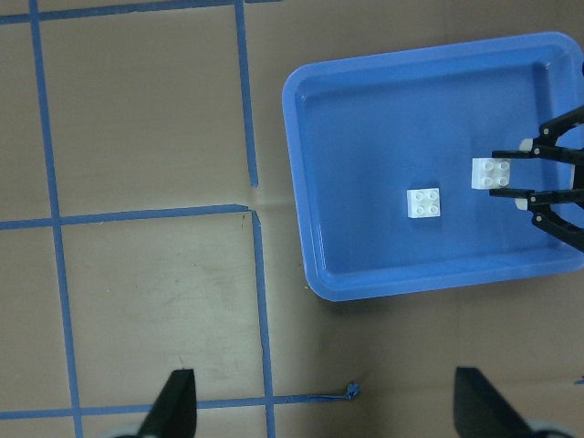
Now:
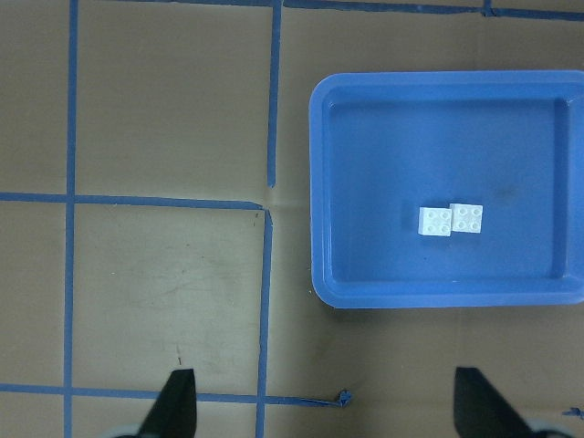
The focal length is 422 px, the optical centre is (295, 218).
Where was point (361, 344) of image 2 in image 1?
[363, 334]
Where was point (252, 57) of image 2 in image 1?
[220, 57]
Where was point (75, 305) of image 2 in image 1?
[73, 326]
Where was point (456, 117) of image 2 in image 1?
[434, 94]
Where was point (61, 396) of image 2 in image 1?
[71, 418]
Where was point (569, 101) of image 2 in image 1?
[547, 64]
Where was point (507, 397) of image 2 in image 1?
[518, 372]
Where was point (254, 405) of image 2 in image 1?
[262, 407]
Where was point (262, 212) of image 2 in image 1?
[248, 213]
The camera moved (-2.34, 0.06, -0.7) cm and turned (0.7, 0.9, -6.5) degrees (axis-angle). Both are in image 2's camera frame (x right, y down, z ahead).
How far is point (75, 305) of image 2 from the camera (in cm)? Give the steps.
In image 1: (73, 326)
Lens distortion: small
Without the rotation = (73, 326) rotated by (-0.7, -0.9, 6.5) degrees = (53, 306)
Parallax in x = 53 − 75 = -22 px
Pixels from centre = 53 − 295 = -242 px
Depth = (focal length × move right − pixels from centre × move ahead) / parallax = (422 × (-2.34) − (-242) × (-0.7)) / (-22) = (-987.48 − 169.4) / (-22) = -1156.88 / (-22) = 52.6 cm
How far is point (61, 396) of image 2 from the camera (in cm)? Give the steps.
In image 1: (71, 418)
Lens distortion: small
Without the rotation = (71, 418) rotated by (-0.7, -0.9, 6.5) degrees = (39, 399)
Parallax in x = 39 − 61 = -22 px
Pixels from centre = 39 − 295 = -256 px
Depth = (focal length × move right − pixels from centre × move ahead) / parallax = (422 × (-2.34) − (-256) × (-0.7)) / (-22) = (-987.48 − 179.2) / (-22) = -1166.68 / (-22) = 53.0 cm
